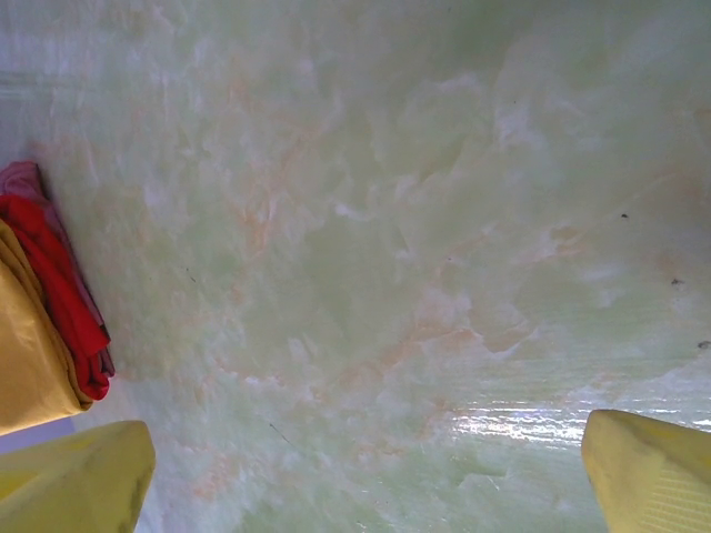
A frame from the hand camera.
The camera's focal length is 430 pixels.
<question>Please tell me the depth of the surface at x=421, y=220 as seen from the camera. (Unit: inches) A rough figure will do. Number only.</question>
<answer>7</answer>
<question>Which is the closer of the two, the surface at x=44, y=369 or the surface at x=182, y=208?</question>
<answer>surface at x=182, y=208</answer>
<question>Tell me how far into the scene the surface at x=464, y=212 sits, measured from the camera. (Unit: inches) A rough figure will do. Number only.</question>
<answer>6</answer>
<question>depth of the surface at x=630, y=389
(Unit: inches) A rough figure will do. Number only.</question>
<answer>5</answer>
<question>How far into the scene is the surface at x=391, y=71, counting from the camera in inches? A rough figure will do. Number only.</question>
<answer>6</answer>
